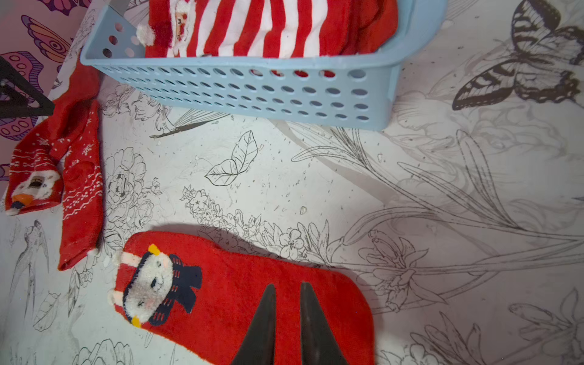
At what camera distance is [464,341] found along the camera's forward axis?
113 mm

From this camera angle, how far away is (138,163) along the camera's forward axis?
26.3 centimetres

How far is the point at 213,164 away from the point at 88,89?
318mm

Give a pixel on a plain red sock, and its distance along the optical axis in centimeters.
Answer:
[227,277], 16.6 centimeters

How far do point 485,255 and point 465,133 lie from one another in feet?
0.24

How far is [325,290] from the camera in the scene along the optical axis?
0.458 ft

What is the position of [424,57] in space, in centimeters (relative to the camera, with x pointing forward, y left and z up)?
(15.8, -10.6, 8.7)

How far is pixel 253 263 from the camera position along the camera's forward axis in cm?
16.2

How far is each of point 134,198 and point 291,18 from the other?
25.5 centimetres

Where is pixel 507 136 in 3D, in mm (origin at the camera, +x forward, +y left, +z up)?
(128, -137, 25)

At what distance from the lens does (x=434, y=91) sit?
150mm

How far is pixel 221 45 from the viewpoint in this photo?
19.3cm

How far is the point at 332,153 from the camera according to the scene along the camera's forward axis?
168 mm

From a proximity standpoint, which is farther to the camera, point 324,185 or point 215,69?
point 324,185

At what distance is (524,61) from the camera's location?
0.437 ft

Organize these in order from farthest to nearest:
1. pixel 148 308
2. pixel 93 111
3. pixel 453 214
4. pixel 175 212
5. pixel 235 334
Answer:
pixel 93 111 > pixel 175 212 > pixel 148 308 > pixel 235 334 > pixel 453 214

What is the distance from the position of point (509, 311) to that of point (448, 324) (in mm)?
30

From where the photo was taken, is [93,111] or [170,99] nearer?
[170,99]
